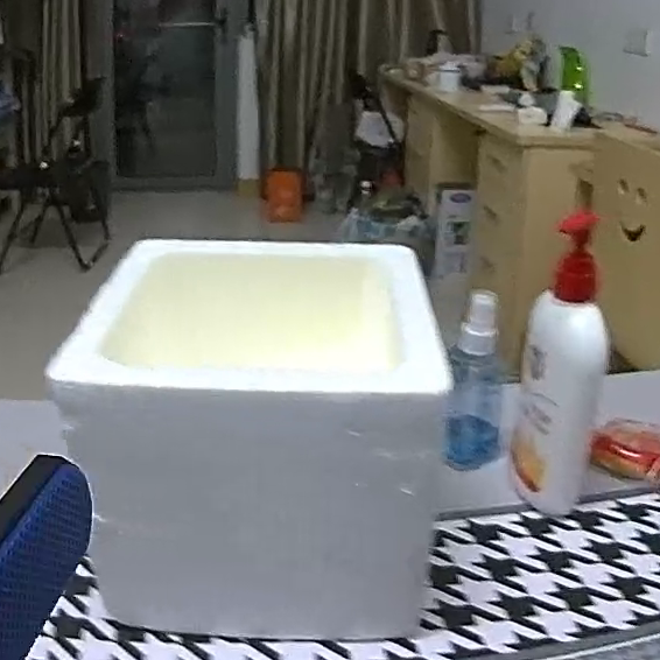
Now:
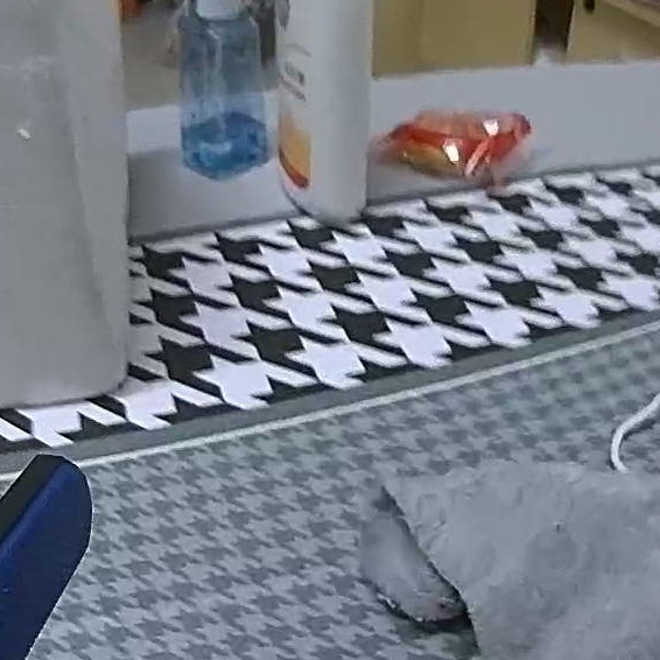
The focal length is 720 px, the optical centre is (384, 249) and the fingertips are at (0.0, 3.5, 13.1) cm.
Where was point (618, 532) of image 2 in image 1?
out of view
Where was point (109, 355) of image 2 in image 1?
[414, 614]
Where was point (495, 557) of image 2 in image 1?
out of view
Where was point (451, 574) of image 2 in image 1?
out of view
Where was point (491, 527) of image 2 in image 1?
out of view
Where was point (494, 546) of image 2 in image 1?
out of view
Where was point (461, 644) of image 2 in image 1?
out of view
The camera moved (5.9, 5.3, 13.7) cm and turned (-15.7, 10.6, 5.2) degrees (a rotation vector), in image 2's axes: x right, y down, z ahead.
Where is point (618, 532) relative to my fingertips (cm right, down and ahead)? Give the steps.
Same point in image 1: out of view, so can't triangulate
Estimated depth ≈ 17.4 cm
Right of the camera ≈ 6.2 cm
Down from the camera ≈ 7.5 cm
From the fingertips = (right, down, depth) − fingertips = (6.2, 7.5, 17.4) − (0.0, 3.5, 13.1) = (6.2, 4.0, 4.3) cm
Would closing now pinch that exact spot? no
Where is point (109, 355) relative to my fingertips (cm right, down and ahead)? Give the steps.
Same point in image 1: (414, 614)
Lens distortion: too large to triangulate
Estimated depth ≈ 23.7 cm
Right of the camera ≈ -9.7 cm
Down from the camera ≈ 3.7 cm
From the fingertips = (right, down, depth) − fingertips = (-9.7, 3.7, 23.7) − (0.0, 3.5, 13.1) = (-9.7, 0.2, 10.6) cm
Would closing now pinch that exact spot? no
